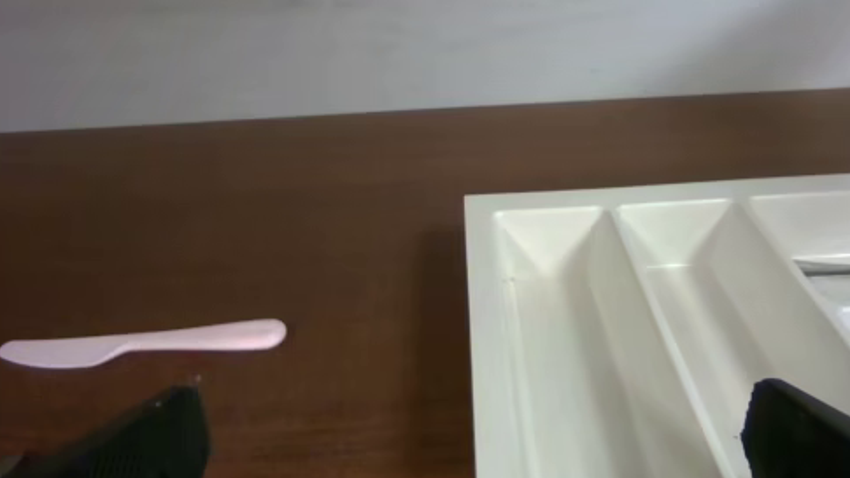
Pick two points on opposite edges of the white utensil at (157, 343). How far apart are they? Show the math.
Real size ~ 17.0 cm
Opposite edges: (2, 357), (284, 333)
Size in the image = sqrt((284 - 2)**2 + (357 - 333)**2) = 283 px
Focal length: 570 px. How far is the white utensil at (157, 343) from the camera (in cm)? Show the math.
Depth = focal length * real size / size in the image = 570 * 17.0 / 283 = 34.2 cm
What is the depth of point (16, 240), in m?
0.441
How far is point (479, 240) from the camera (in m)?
0.333
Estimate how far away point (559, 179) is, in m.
0.483
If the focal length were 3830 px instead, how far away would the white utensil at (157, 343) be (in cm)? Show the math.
Depth = focal length * real size / size in the image = 3830 * 17.0 / 283 = 230.1 cm
